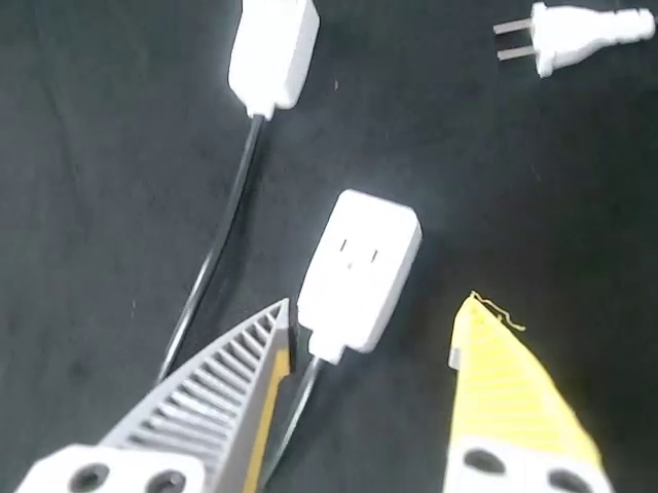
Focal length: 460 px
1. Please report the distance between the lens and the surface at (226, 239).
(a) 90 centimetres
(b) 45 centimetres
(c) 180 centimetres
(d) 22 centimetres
d
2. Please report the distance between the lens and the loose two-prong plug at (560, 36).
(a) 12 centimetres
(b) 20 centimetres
b
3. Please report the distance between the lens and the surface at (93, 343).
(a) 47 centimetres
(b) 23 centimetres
b
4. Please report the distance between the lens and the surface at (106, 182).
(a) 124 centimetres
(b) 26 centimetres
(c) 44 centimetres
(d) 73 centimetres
b
